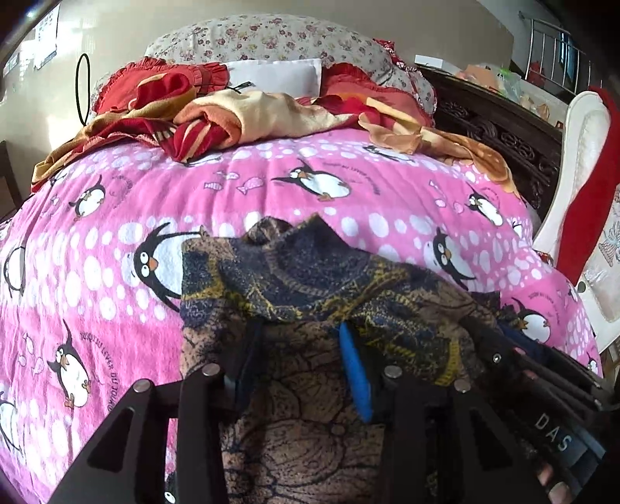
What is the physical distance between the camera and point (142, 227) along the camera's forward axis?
120 millimetres

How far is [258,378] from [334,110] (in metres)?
0.352

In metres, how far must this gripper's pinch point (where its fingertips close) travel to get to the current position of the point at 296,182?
0.093

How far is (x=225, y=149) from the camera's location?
20.4 cm

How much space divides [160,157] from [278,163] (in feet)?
0.406

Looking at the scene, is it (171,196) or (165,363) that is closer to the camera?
(165,363)

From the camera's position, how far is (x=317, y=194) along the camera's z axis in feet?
0.474

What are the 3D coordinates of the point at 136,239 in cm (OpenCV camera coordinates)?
(-9.7, -1.5, 11.7)

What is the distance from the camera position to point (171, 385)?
71mm

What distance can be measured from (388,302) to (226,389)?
0.082m

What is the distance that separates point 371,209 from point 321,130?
0.172 meters

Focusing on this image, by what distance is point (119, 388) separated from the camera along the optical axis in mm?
92

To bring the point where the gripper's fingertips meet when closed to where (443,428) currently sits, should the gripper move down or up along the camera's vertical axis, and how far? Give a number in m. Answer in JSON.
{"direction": "down", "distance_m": 0.019}

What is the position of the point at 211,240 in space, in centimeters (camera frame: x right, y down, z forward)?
(-4.5, -1.3, 11.5)

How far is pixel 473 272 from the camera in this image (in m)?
0.154

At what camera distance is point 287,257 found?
0.356 feet

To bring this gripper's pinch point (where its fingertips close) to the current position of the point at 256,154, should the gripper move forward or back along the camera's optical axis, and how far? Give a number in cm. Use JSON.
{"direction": "forward", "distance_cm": 5.7}

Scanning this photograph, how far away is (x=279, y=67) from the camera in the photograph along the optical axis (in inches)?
19.56

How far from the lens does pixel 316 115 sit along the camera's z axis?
25.5 centimetres

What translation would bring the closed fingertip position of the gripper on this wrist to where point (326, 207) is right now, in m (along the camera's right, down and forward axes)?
(0.016, -0.069, 0.007)

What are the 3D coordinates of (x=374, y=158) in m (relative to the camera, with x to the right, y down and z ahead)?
(0.069, -0.098, 0.195)

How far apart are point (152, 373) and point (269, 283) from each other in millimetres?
81

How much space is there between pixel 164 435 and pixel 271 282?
0.261ft

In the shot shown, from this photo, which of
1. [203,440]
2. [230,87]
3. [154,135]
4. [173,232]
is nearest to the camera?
[203,440]

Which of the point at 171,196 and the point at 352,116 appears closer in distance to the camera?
the point at 171,196

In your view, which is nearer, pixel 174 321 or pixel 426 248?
pixel 174 321

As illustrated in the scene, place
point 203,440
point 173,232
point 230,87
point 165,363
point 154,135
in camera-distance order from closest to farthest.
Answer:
1. point 203,440
2. point 165,363
3. point 173,232
4. point 154,135
5. point 230,87
